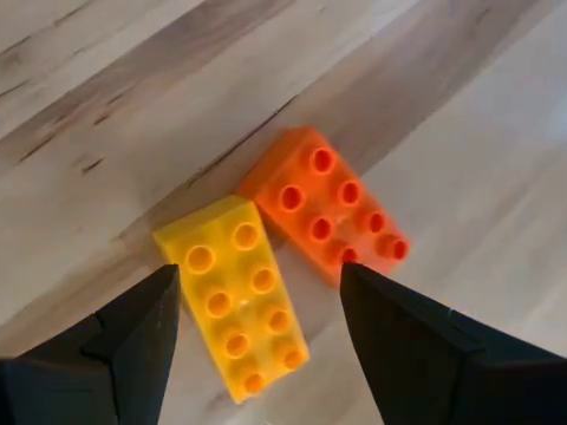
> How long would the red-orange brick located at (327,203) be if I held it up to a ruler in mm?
Based on the photo, the length of the red-orange brick located at (327,203) is estimated at 66 mm.
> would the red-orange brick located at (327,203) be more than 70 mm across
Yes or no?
no
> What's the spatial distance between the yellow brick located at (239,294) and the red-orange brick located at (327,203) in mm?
The straight-line distance between the yellow brick located at (239,294) and the red-orange brick located at (327,203) is 44 mm.
